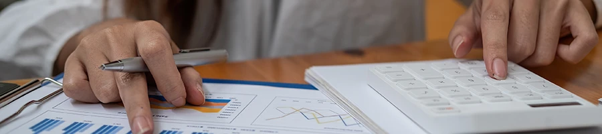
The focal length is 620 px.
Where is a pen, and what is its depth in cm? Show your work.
Location: (177, 57)
Edges: (99, 67), (227, 53)
Size in the image = √((227 - 99)² + (67 - 53)²) = 129 px
True size ≈ 13.0 cm
Distance from the camera = focal length · true size / size in the image = 620 · 13.0 / 129 = 62.5 cm
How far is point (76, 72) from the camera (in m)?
0.59
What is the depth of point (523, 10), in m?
0.68
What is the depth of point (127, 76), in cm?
56.8
